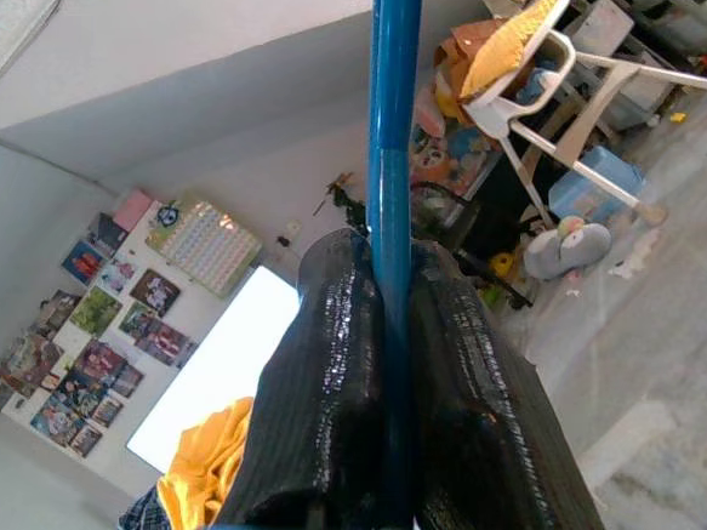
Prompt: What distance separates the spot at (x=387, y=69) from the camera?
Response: 0.082 meters.

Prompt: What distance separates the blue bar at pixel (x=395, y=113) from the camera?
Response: 0.088 meters.

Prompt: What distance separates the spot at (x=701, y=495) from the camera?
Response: 0.942 meters.

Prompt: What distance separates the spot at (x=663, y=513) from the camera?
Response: 0.980 meters.

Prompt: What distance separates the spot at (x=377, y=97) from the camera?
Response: 0.091 meters.

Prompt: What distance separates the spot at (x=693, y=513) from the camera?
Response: 0.935 meters.

